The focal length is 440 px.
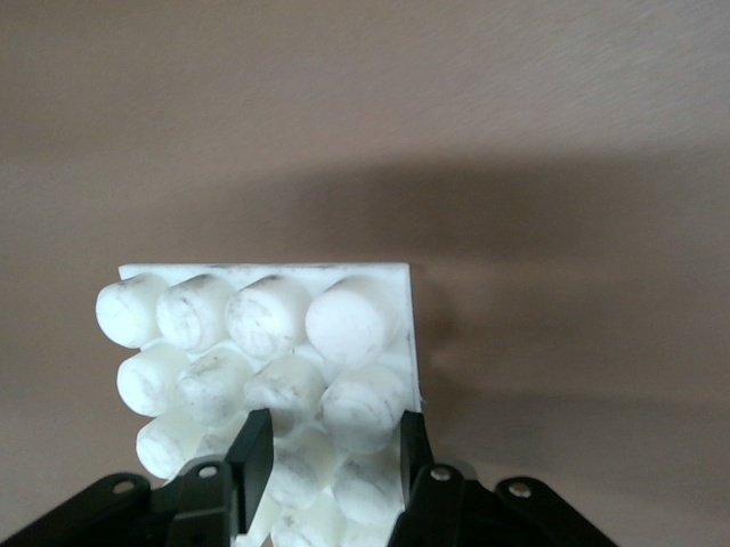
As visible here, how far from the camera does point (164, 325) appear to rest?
0.163m

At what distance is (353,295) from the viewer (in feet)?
0.455

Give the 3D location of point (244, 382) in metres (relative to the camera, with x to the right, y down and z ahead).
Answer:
(-0.046, 0.040, 0.166)

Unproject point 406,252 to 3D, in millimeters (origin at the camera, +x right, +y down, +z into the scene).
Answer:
(14, -8, 157)

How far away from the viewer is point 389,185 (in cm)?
15.2

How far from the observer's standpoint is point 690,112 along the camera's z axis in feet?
0.373

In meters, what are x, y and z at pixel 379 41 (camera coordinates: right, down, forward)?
(0.004, -0.075, 0.141)

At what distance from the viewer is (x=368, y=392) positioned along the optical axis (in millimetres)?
144

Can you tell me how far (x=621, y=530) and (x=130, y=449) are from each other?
25.2cm

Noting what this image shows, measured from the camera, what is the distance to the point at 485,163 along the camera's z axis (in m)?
0.137

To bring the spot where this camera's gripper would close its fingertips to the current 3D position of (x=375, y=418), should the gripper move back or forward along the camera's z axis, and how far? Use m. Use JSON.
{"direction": "back", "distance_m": 0.021}

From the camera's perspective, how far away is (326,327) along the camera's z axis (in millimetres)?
141

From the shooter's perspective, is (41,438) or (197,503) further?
(41,438)

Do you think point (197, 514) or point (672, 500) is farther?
point (672, 500)

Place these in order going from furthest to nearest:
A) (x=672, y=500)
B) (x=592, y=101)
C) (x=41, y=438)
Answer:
(x=41, y=438), (x=672, y=500), (x=592, y=101)

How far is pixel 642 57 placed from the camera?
0.374ft

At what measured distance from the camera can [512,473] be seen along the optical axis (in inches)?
6.48

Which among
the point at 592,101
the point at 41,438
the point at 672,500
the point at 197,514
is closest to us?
the point at 197,514

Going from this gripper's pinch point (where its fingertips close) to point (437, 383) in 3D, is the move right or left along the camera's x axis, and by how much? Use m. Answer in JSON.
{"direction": "right", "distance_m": 0.037}

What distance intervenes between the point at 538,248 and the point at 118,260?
19.4 cm

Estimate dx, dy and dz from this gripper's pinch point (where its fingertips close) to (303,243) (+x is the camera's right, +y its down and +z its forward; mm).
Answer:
(-14, -72, 9)

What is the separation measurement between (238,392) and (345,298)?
6.0 cm

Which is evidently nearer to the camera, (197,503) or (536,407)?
(197,503)

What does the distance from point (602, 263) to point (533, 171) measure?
3.5cm

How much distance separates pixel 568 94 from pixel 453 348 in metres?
0.089

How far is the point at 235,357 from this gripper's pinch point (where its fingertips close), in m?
0.049

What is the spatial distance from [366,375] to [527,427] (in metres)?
0.062
